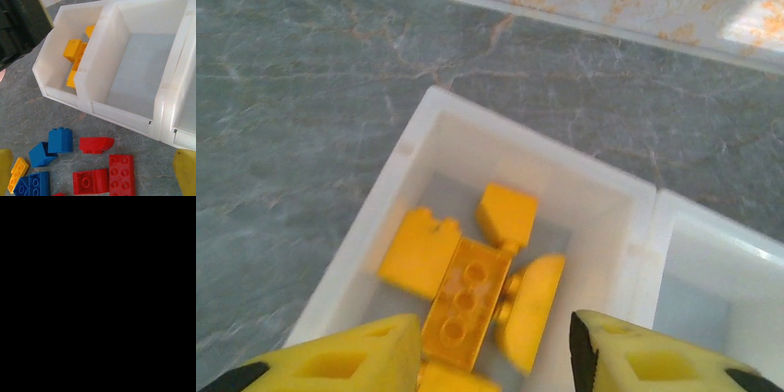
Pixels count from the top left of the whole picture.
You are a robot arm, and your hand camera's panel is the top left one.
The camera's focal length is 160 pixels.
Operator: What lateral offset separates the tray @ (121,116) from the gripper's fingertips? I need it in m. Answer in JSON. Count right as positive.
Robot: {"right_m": 0.040}
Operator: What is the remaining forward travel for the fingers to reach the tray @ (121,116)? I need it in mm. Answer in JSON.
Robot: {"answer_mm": 117}
